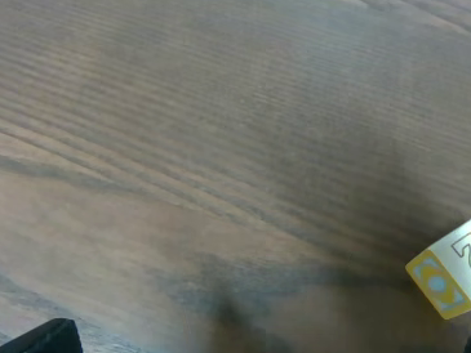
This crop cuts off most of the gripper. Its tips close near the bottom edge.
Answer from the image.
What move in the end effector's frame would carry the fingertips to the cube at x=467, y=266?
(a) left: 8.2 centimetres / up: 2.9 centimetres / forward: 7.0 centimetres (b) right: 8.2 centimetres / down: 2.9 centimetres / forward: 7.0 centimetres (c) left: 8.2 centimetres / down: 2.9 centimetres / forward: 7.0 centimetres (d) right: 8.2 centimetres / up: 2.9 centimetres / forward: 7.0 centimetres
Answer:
(b) right: 8.2 centimetres / down: 2.9 centimetres / forward: 7.0 centimetres
